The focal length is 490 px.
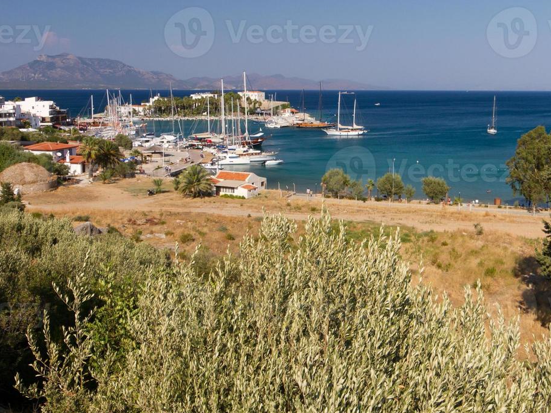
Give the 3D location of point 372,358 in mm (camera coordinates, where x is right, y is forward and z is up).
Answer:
(994, 4943, -1536)

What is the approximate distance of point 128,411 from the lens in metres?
5.23

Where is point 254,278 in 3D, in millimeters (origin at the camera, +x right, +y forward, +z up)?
(-241, 6448, -927)

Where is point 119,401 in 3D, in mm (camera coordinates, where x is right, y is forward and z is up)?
(-1557, 5280, -1982)

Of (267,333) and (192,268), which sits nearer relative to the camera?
(267,333)

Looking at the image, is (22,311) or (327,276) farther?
(22,311)

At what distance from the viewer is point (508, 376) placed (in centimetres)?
557

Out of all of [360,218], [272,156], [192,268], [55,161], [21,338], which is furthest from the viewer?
[272,156]

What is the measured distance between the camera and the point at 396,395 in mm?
4746

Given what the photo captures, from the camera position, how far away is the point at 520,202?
1714 inches

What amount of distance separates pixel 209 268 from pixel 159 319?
8.02 metres

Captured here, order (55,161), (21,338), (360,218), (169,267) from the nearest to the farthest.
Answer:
1. (21,338)
2. (169,267)
3. (360,218)
4. (55,161)

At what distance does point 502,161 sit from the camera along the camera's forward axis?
2697 inches

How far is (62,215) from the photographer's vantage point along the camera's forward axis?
29991 millimetres

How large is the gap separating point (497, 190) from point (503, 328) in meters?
49.1

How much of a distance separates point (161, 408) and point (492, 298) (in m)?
17.7

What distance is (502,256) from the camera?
2218 cm

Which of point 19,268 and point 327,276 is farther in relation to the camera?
point 19,268

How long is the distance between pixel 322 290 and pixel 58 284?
6984 millimetres

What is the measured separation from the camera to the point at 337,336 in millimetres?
5353

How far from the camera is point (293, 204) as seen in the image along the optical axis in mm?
35730

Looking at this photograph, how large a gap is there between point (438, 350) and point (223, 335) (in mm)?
2277

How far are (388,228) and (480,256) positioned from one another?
17.7 ft
